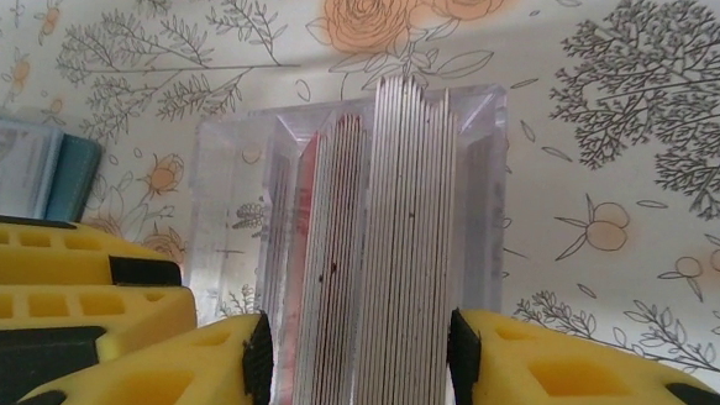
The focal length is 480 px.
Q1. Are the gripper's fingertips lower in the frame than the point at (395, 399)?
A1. No.

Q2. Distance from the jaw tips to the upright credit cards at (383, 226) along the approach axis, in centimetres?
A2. 2.2 centimetres along the approach axis.

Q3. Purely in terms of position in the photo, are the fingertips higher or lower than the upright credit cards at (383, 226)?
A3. The fingertips are lower in the photo.

